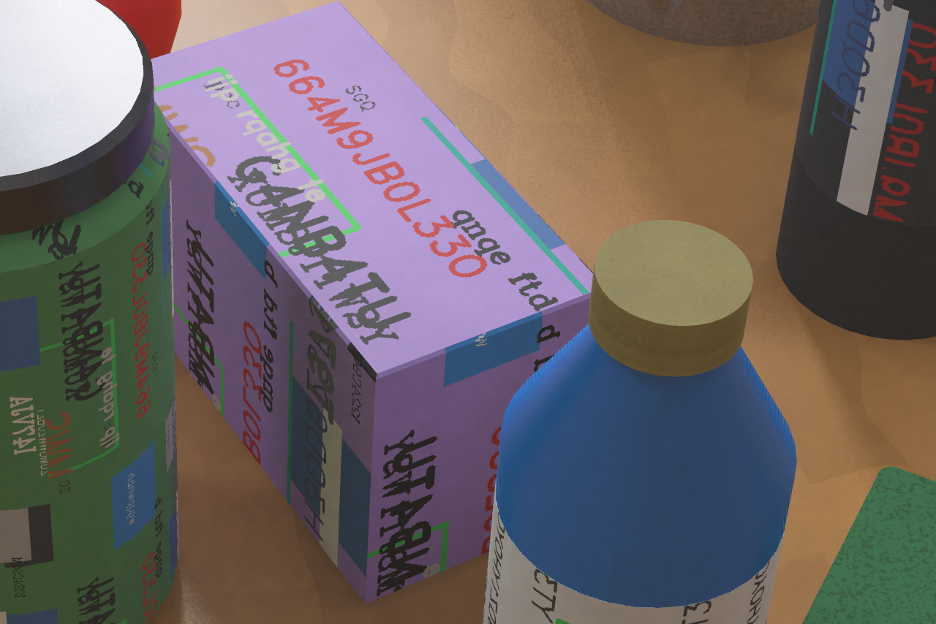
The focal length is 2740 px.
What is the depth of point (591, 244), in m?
0.754
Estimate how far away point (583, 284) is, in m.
0.628
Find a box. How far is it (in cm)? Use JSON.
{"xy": [355, 288], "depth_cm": 62.2}
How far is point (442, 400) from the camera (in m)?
0.619
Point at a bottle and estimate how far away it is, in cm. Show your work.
Position in the image: (645, 451)
Edge pixels: (505, 415), (793, 441)
Apparent span = sqrt((793 - 505)^2 + (441 - 415)^2) = 289 px
Actual span ≈ 5.7 cm
Depth = focal length * actual span / apparent span = 2740 * 5.7 / 289 = 54.0 cm
